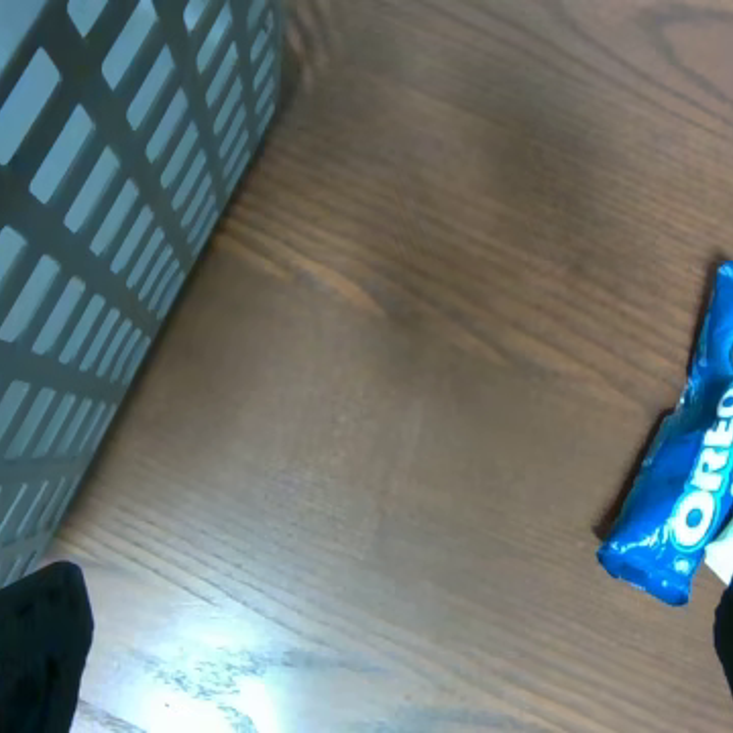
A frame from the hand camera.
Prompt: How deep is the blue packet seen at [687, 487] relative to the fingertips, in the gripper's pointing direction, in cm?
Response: roughly 21.0 centimetres

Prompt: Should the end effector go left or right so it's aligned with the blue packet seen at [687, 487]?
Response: right

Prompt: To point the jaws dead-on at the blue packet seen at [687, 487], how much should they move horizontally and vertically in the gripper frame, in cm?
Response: 15.0 centimetres right / 13.4 centimetres down

